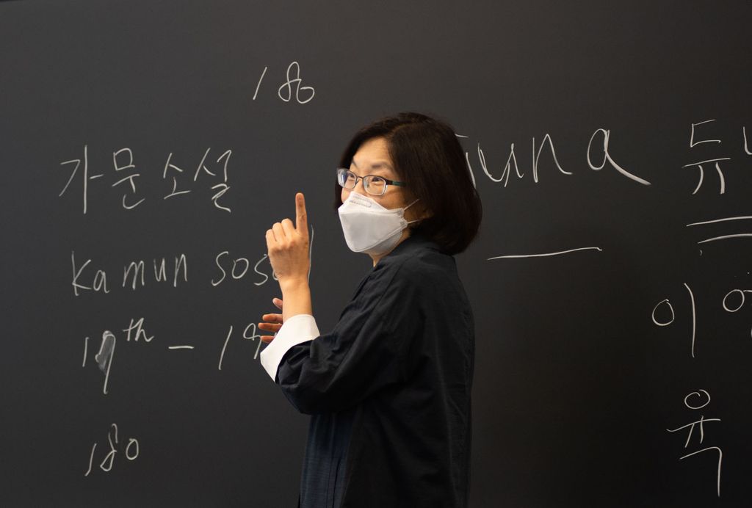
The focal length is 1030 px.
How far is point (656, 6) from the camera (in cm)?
212.5
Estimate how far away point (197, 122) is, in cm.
231.8
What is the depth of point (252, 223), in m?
2.289
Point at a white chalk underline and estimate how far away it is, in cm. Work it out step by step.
Location: (546, 253)
Endpoints: (487, 259), (601, 249)
Size in pixels = sqrt((601 - 487)^2 + (259 - 249)^2) = 114 px
True size: about 23.6 cm
Depth = focal length * true size / size in pixels = 1030 * 23.6 / 114 = 213.2 cm
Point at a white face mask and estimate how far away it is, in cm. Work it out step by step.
Location: (371, 225)
Endpoints: (339, 214), (402, 233)
Size in pixels = sqrt((402 - 339)^2 + (233 - 214)^2) = 66 px
True size: about 10.6 cm
Depth = focal length * true size / size in pixels = 1030 * 10.6 / 66 = 165.4 cm
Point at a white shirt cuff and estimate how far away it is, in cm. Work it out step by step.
Location: (288, 340)
Endpoints: (263, 367), (312, 316)
Size in pixels = sqrt((312 - 263)^2 + (367 - 316)^2) = 71 px
True size: about 11.0 cm
Depth = focal length * true size / size in pixels = 1030 * 11.0 / 71 = 159.6 cm
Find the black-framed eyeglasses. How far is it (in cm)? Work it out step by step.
Location: (368, 182)
Endpoints: (337, 177), (406, 186)
Size in pixels = sqrt((406 - 337)^2 + (186 - 177)^2) = 70 px
True size: about 11.3 cm
Depth = focal length * true size / size in pixels = 1030 * 11.3 / 70 = 166.3 cm
